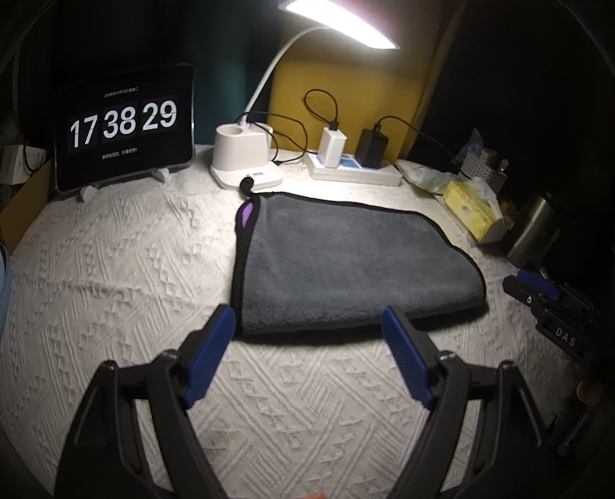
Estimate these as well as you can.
Query: What's the distance to the spot at (350, 52) from the camera position in m?
Result: 0.29
Query: Estimate the camera's range to the white bedspread near (115, 276). In m, please.
Result: 0.18
Query: how about the spot at (220, 160), is it farther than 0.6m from the camera
Result: No.
Query: Say which is nearer to the lens: the spot at (411, 215) or the spot at (368, 431).
Result: spot at (368, 431)
